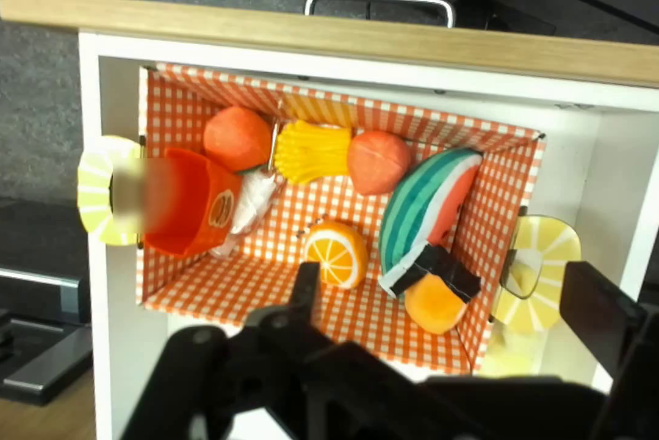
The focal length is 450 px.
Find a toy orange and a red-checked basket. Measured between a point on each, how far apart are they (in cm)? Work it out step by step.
Toy orange: pixel (236, 136), depth ≈ 35.0 cm
Red-checked basket: pixel (212, 289), depth ≈ 37.1 cm
Gap in the image plane ≈ 12.5 cm
Depth gap = 37.1 - 35.0 = 2.1 cm
Total distance = √(gap in the image plane² + depth gap²) = √(12.5² + 2.1²) = 12.7 cm
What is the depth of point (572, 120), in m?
0.364
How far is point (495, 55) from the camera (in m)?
0.254
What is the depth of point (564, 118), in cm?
36.5
